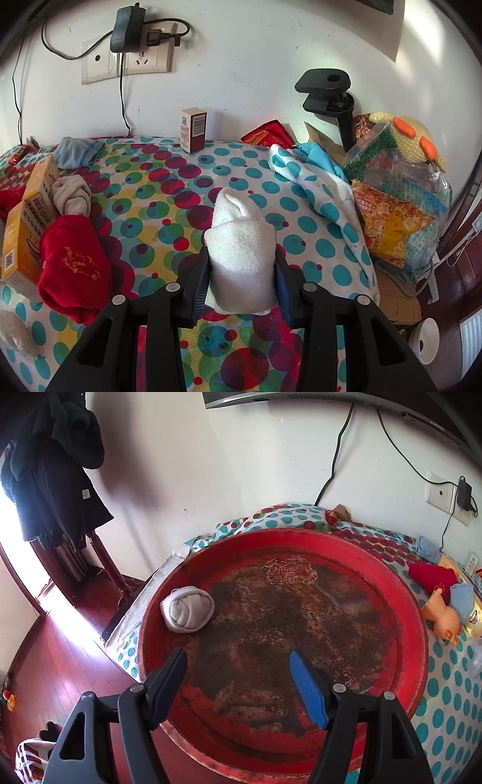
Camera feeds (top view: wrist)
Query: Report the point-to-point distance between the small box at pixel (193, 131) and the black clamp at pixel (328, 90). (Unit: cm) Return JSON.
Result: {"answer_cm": 19.0}
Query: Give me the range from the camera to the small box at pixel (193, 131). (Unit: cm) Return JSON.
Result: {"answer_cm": 23.7}
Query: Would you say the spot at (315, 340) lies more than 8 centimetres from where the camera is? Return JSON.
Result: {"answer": false}
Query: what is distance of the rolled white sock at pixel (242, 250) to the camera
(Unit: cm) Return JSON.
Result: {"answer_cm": 9.5}
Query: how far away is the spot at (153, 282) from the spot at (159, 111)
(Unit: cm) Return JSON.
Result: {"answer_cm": 26.1}
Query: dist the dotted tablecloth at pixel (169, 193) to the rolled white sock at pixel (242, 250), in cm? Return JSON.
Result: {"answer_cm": 13.5}
